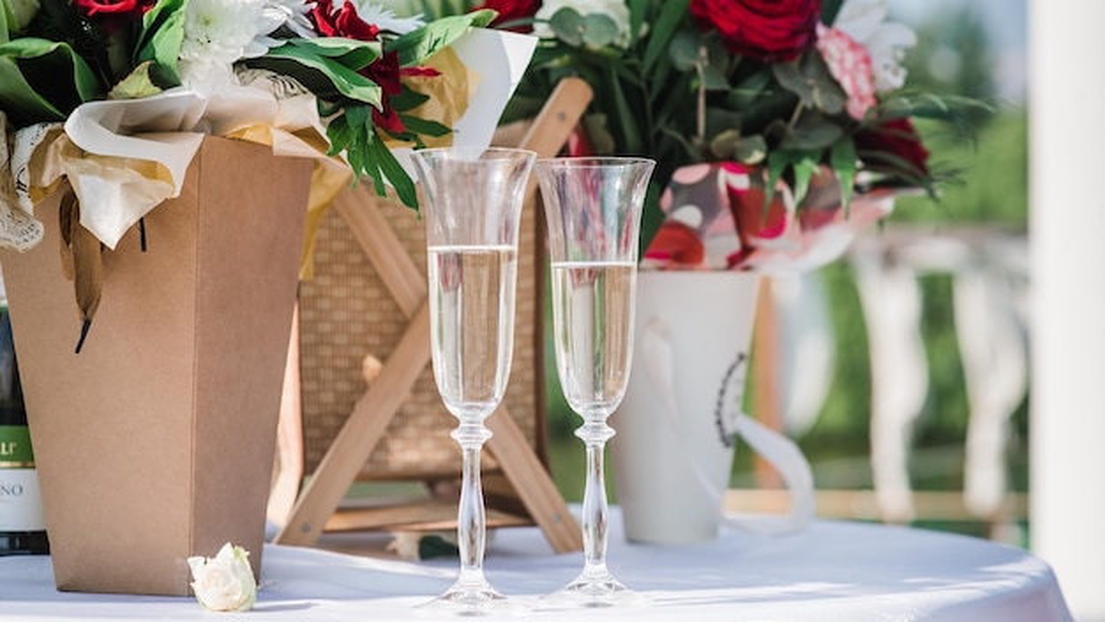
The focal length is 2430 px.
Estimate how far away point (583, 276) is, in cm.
129.9
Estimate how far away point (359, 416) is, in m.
1.544
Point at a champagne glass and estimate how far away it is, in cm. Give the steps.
Pixel: (593, 327)
Edge pixels: (593, 158), (593, 603)
Apparent size = 603 - 158 = 445 px
True size: about 23.8 cm
Distance from the camera = focal length * true size / apparent size = 2430 * 23.8 / 445 = 130.0 cm
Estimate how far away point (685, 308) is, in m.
1.651
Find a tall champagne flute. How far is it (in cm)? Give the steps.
Pixel: (472, 322)
Edge pixels: (472, 149), (472, 612)
Apparent size = 612 - 149 = 463 px
True size: about 24.2 cm
Distance from the camera = focal length * true size / apparent size = 2430 * 24.2 / 463 = 127.0 cm
